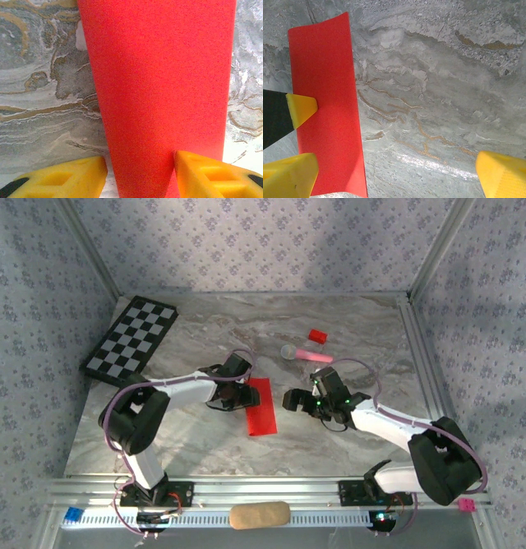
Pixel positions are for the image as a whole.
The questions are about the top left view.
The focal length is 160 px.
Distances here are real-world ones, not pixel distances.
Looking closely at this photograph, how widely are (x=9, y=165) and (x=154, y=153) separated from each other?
0.071 meters

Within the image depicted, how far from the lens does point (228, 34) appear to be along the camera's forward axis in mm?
97

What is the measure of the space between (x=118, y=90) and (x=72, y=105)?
2.3 cm

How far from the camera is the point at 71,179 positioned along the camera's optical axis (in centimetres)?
6.3

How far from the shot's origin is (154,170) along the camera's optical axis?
0.312ft

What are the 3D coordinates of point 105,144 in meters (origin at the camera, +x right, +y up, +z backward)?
(-0.016, -0.025, -0.088)

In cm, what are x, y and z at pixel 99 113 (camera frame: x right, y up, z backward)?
(-1.7, -0.7, -8.2)

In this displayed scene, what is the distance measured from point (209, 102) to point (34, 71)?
0.322ft

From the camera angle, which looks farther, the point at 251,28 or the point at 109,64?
the point at 251,28

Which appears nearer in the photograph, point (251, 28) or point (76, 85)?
point (76, 85)

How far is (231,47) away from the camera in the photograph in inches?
3.94

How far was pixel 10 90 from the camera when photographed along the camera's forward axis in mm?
65

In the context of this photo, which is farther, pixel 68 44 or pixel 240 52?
pixel 240 52

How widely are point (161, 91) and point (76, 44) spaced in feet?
0.154

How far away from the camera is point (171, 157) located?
0.099 metres

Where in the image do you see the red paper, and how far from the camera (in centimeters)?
(164, 82), 8.5 centimeters

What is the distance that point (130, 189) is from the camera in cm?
9.6

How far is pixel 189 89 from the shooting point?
94 mm
